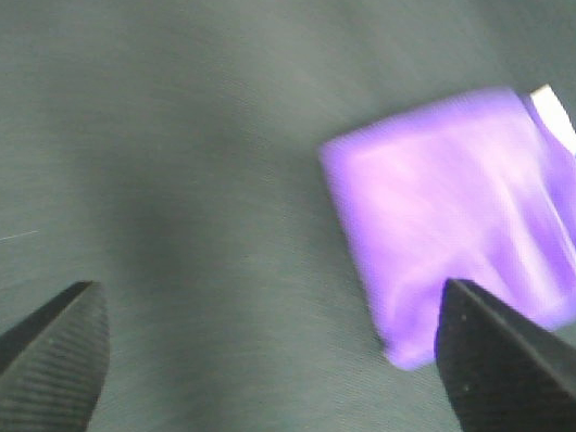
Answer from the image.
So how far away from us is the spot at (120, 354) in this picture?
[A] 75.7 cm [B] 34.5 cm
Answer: [B]
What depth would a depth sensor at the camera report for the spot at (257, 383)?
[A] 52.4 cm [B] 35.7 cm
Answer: [B]
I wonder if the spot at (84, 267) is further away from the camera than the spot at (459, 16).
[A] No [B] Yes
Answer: [A]
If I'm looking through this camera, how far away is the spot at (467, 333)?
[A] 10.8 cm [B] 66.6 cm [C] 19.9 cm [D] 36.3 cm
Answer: [A]
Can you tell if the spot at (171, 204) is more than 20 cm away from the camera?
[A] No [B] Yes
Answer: [B]
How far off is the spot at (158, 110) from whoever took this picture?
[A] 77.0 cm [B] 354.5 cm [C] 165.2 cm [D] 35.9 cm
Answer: [D]
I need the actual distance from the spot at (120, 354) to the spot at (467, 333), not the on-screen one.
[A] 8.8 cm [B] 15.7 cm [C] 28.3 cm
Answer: [C]
